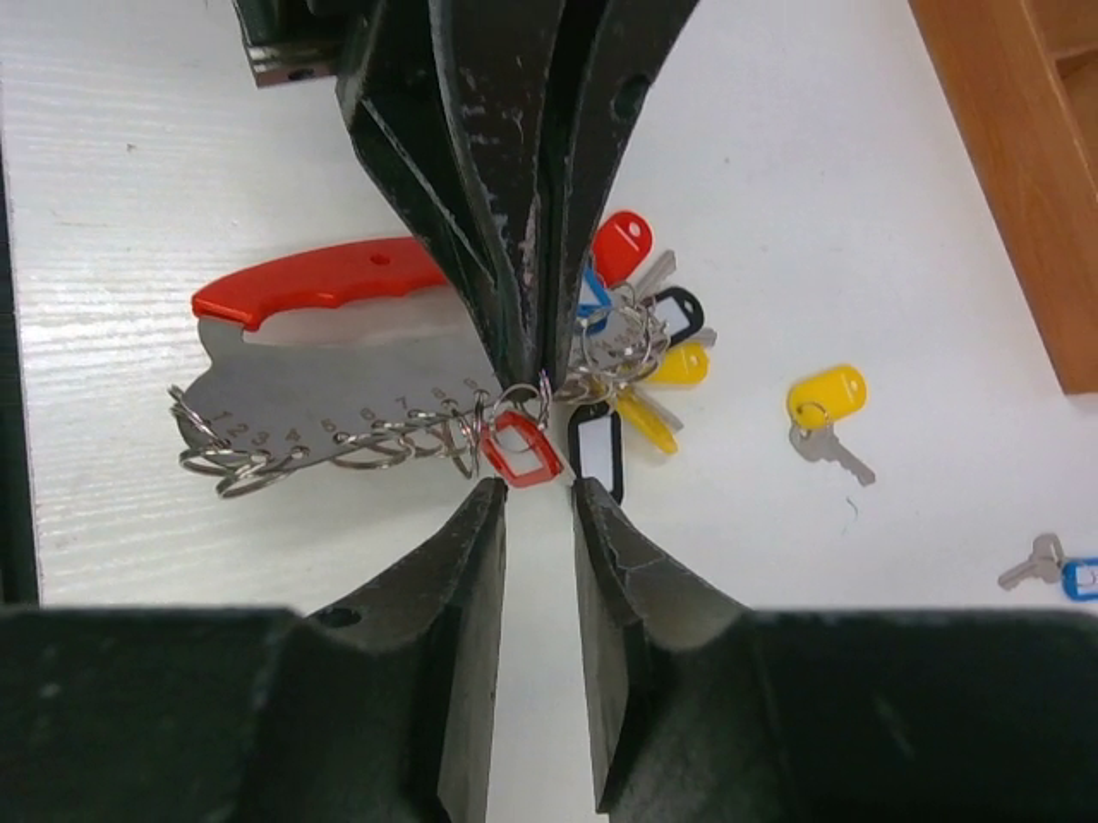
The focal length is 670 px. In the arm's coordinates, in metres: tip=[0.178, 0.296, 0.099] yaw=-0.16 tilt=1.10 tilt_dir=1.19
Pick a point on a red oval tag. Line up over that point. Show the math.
Red oval tag: pixel (520, 448)
Spot straight below the gripper: (439, 501)
Error right in the image ≈ 0.006 m
Error up in the image ≈ 0.013 m
Image right, in the arm's axes = (cos(yaw), sin(yaw)) = (cos(-0.16), sin(-0.16)) = (0.987, -0.159)
Image up, in the arm's axes = (-sin(yaw), cos(yaw)) = (0.159, 0.987)
Move = error right × image right + error up × image up = 0.006 × (0.987, -0.159) + 0.013 × (0.159, 0.987) = (0.008, 0.012) m
Target = tip + move = (0.178, 0.296) + (0.008, 0.012) = (0.186, 0.308) m
Distance to move = √(0.008² + 0.012²) = 0.014 m
Lined up already (within 0.02 m)? 0.014 < 0.02, so yes
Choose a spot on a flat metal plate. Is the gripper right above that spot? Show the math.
Flat metal plate: pixel (343, 369)
Spot straight below the gripper: (439, 501)
Error right in the image ≈ -0.040 m
Error up in the image ≈ 0.033 m
Image right, in the arm's axes = (cos(yaw), sin(yaw)) = (cos(-0.16), sin(-0.16)) = (0.987, -0.159)
Image up, in the arm's axes = (-sin(yaw), cos(yaw)) = (0.159, 0.987)
Move = error right × image right + error up × image up = -0.040 × (0.987, -0.159) + 0.033 × (0.159, 0.987) = (-0.034, 0.039) m
Target = tip + move = (0.178, 0.296) + (-0.034, 0.039) = (0.144, 0.335) m
Distance to move = √((-0.034)² + 0.039²) = 0.052 m
Lined up (within 0.02 m)? 0.052 ≥ 0.02, so no
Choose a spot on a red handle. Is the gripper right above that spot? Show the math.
Red handle: pixel (326, 276)
Spot straight below the gripper: (439, 501)
Error right in the image ≈ -0.043 m
Error up in the image ≈ 0.069 m
Image right, in the arm's axes = (cos(yaw), sin(yaw)) = (cos(-0.16), sin(-0.16)) = (0.987, -0.159)
Image up, in the arm's axes = (-sin(yaw), cos(yaw)) = (0.159, 0.987)
Move = error right × image right + error up × image up = -0.043 × (0.987, -0.159) + 0.069 × (0.159, 0.987) = (-0.031, 0.075) m
Target = tip + move = (0.178, 0.296) + (-0.031, 0.075) = (0.147, 0.371) m
Distance to move = √((-0.031)² + 0.075²) = 0.081 m
Lined up (within 0.02 m)? 0.081 ≥ 0.02, so no
